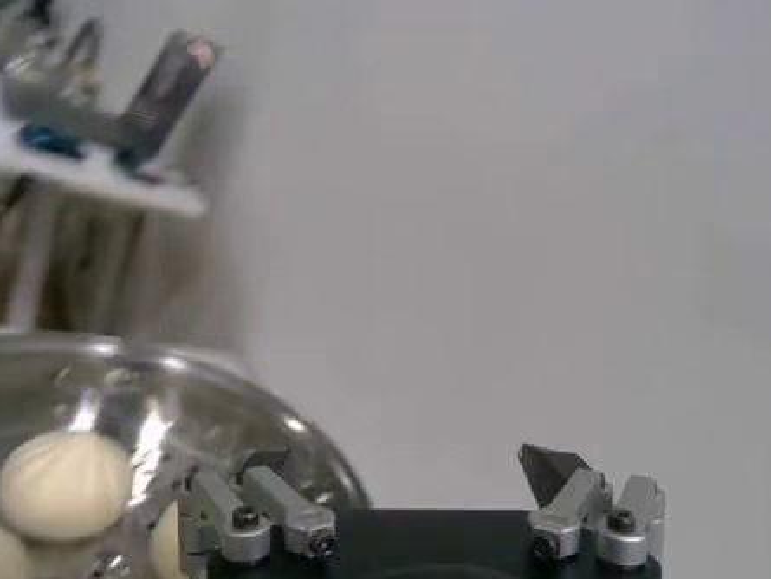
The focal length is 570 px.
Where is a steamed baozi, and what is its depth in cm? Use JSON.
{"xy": [64, 482], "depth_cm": 32.8}
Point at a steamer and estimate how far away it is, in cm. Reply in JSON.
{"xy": [260, 434], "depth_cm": 43.7}
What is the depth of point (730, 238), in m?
0.401
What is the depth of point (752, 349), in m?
0.380
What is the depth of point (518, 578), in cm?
13.7
